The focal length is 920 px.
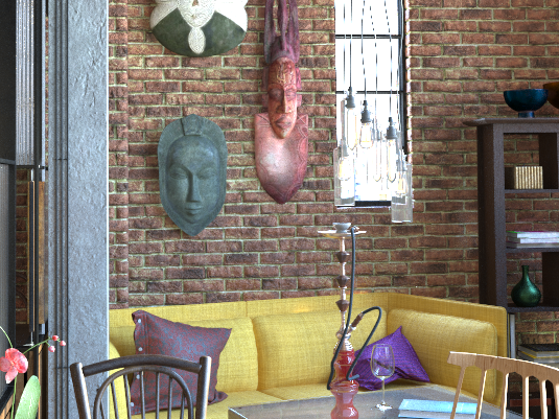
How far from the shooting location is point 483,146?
4.96 metres

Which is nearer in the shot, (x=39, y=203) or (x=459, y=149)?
(x=39, y=203)

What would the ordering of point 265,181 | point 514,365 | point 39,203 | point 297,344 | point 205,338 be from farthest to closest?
point 265,181, point 297,344, point 205,338, point 39,203, point 514,365

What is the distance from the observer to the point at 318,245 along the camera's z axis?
4.96 m

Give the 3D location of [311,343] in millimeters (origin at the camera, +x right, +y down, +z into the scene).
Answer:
(158, 650, 4597)

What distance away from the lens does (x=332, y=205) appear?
496 cm

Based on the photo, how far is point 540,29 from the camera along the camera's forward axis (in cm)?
512

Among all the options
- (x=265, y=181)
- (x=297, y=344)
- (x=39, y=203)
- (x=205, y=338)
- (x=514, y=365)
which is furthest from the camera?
(x=265, y=181)

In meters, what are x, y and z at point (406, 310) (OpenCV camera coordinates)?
(0.65, 0.51, 4.83)

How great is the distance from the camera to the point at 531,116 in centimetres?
479

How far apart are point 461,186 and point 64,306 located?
101 inches

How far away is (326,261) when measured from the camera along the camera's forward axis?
4966mm

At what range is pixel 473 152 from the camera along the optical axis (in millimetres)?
5088

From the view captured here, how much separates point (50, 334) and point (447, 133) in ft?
8.61

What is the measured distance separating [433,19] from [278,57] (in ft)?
3.01

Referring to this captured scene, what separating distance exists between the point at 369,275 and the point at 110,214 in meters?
1.46

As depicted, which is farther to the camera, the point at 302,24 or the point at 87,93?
the point at 302,24

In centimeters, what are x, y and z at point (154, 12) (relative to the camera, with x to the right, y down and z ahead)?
(-65, -103, 470)

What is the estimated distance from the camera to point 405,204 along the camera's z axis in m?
3.43

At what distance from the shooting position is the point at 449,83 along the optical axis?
5.04 m

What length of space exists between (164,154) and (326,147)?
0.87 metres

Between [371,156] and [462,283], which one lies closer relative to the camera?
[371,156]

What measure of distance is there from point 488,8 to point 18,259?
9.41 ft
